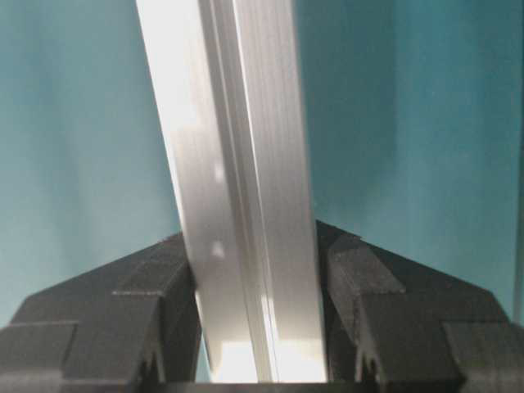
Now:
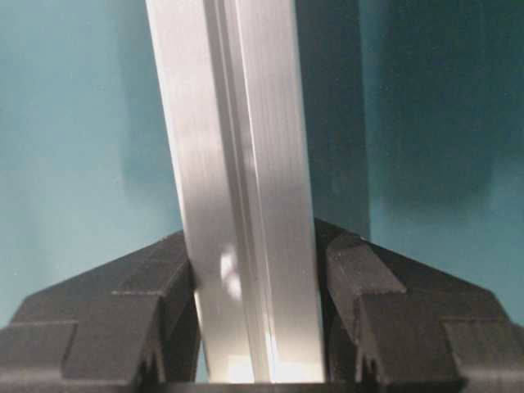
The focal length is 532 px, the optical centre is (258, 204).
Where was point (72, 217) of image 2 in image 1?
[93, 142]
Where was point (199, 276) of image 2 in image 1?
moved
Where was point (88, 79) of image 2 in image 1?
[103, 55]
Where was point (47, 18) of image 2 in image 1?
[78, 18]
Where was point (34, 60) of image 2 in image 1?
[70, 43]
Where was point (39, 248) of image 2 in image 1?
[72, 163]
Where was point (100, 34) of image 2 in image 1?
[111, 28]
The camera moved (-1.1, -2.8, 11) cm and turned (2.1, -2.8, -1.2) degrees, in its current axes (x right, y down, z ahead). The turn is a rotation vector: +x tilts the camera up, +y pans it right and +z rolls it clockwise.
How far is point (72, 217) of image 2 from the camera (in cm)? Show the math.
Same point in image 1: (93, 142)
Lens distortion: small
With the camera's turn undone = (93, 142) rotated by (-2.1, 2.8, 1.2) degrees = (123, 159)
Parallax in y = 159 - 217 = -58 px
Pixels from centre = 159 - 204 = -45 px
Depth = (focal length × move down - pixels from centre × move ahead) / parallax = (532 × (-2.8) - (-45) × 11) / (-58) = (-1489.6 - (-495)) / (-58) = -994.6 / (-58) = 17.1 cm
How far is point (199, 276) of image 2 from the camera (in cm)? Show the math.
Same point in image 1: it moved, so can't triangulate
Estimated depth ≈ 11.6 cm
